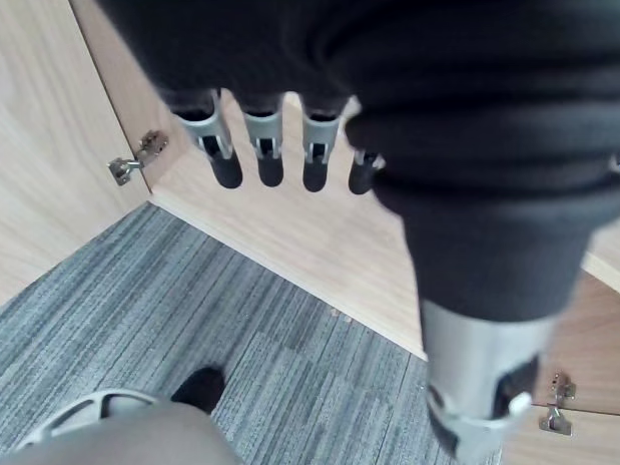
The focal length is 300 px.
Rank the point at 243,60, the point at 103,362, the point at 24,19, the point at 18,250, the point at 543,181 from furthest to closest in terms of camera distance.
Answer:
1. the point at 103,362
2. the point at 18,250
3. the point at 24,19
4. the point at 243,60
5. the point at 543,181

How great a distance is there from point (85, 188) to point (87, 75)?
16.9 centimetres

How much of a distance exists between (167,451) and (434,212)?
150mm

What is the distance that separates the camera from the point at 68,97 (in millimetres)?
302

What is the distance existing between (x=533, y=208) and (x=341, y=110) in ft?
0.213

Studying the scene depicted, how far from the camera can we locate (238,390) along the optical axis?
54.6 cm

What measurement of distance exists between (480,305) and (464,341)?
0.033 feet

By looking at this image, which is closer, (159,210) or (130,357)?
(130,357)

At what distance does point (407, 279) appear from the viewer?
24.46 inches

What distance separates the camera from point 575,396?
488mm

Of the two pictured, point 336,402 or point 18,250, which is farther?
point 336,402

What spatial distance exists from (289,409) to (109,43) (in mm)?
591

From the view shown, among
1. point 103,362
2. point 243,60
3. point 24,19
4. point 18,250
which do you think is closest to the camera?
point 243,60

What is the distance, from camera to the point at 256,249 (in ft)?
1.876

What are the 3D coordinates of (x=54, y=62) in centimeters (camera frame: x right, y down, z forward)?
(-22.1, -14.7, 26.8)

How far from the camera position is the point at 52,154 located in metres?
0.332

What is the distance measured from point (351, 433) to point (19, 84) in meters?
0.673

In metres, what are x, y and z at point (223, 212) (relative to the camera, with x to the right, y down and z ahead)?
(-0.163, -0.038, 0.578)

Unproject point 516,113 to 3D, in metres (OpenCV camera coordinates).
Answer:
(0.028, -0.016, 0.041)

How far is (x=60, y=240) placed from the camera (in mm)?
450

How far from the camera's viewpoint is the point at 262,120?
4.94 inches

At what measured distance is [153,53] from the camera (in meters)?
0.066

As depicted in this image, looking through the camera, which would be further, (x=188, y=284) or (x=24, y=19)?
(x=188, y=284)
